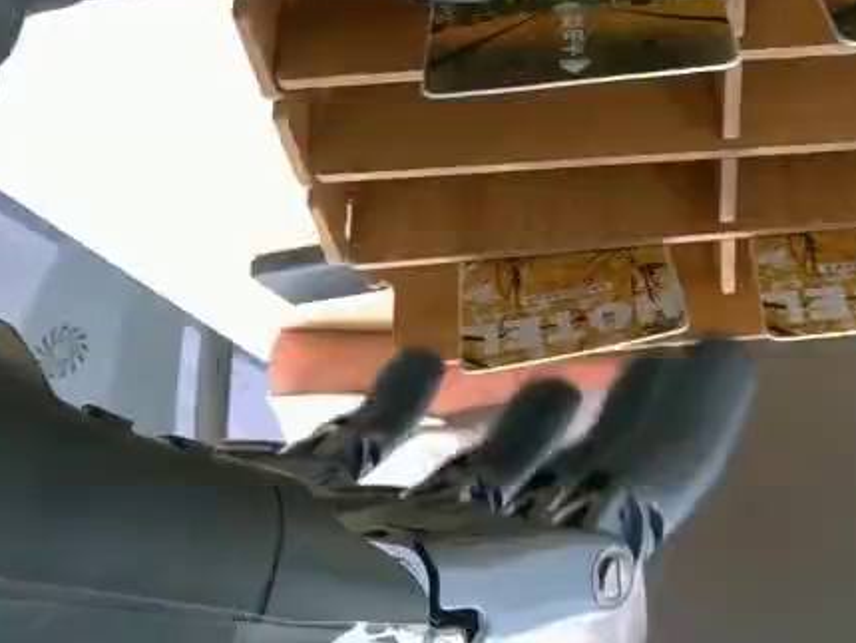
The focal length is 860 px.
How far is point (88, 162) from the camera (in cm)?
41.8
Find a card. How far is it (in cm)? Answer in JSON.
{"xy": [554, 305], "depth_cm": 21.3}
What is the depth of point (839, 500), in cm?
32.6
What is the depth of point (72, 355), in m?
1.373
